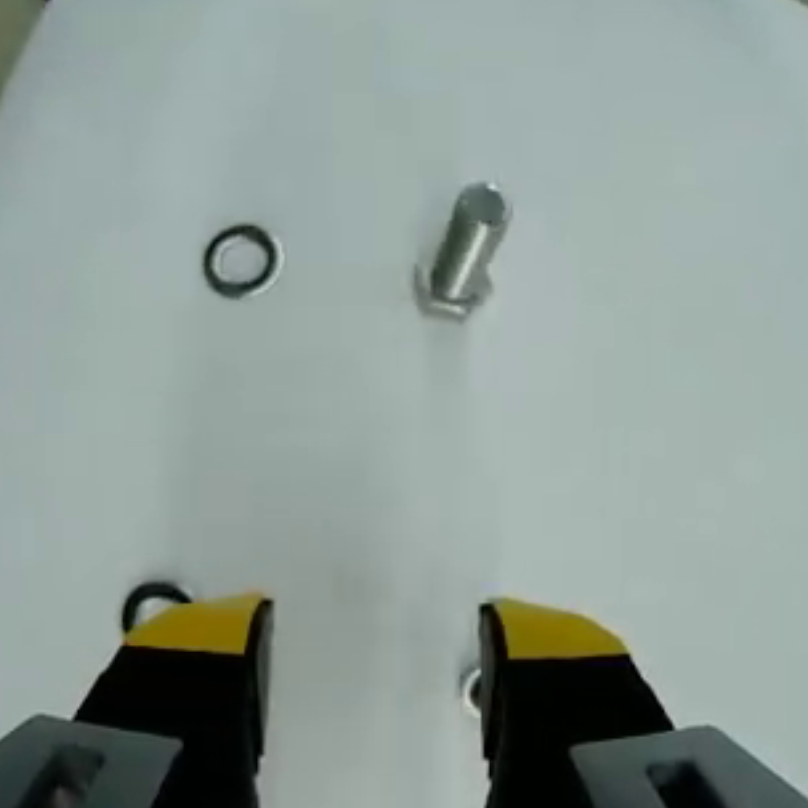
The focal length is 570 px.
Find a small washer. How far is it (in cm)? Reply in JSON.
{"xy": [245, 235], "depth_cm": 24.3}
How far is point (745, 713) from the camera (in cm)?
18.1
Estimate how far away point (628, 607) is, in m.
0.199
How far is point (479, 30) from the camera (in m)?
0.296
